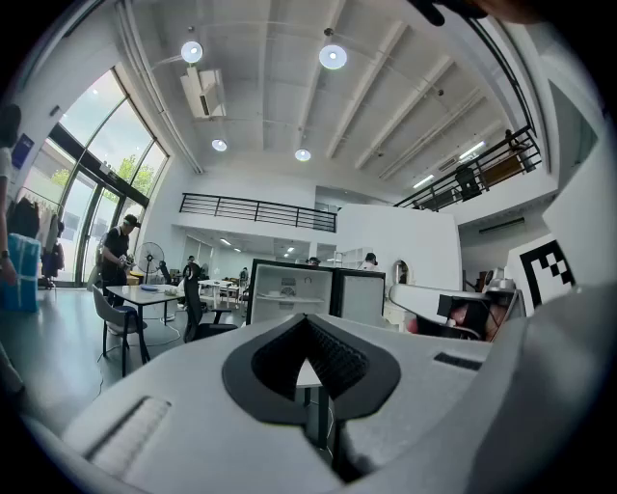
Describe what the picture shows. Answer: A fisheye view past a gripper shows a bright, high-ceilinged room with tables, chairs, a few people, tall windows and an upper level with railings.
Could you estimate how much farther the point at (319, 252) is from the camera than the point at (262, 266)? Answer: About 5.15 meters further away.
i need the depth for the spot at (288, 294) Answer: Somewhere near 0.85 meters.
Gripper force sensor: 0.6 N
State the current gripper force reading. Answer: 0.6 N
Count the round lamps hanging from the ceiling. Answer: Four
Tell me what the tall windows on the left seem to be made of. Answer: They seem to be made of glass panes in dark metal frames.
